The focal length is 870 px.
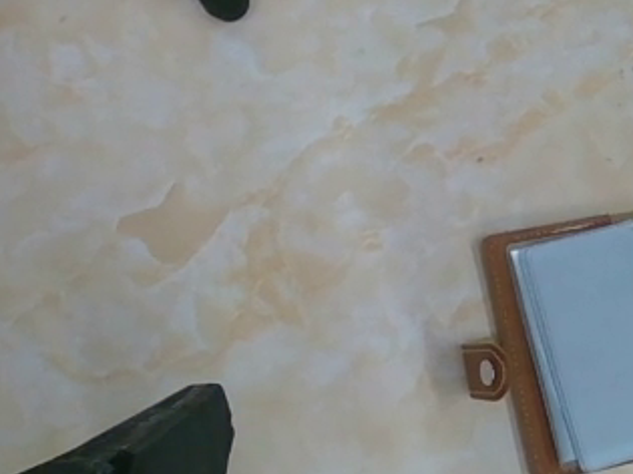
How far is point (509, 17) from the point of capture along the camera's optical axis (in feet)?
1.260

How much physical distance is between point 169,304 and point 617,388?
18.2 centimetres

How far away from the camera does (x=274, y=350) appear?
1.148ft

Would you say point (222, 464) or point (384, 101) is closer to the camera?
point (222, 464)

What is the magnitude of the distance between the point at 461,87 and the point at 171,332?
0.518 feet

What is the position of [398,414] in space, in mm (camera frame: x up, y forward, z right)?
(-71, 344, 34)

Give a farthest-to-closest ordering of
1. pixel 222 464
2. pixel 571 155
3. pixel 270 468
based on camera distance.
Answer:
pixel 571 155 > pixel 270 468 > pixel 222 464

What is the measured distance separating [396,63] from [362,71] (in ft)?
0.050

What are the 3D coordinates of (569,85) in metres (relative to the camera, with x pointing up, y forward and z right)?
(0.067, 0.377, 0.112)

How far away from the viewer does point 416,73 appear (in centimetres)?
37.7

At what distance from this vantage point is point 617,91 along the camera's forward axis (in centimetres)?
37.6

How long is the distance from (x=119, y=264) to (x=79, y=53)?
0.089 metres

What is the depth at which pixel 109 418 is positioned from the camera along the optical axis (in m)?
0.344

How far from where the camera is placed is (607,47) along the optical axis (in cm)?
38.1

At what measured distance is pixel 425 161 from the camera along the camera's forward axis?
368 mm

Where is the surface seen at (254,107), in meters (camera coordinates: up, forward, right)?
(0.053, 0.373, -0.024)

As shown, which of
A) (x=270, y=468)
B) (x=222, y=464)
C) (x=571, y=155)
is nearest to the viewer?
(x=222, y=464)

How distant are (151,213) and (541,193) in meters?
0.160

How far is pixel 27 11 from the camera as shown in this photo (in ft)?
1.252

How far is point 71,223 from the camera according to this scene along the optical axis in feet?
1.186

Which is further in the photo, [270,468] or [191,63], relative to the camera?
[191,63]

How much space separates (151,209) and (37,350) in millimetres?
69

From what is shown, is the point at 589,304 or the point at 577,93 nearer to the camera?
the point at 589,304
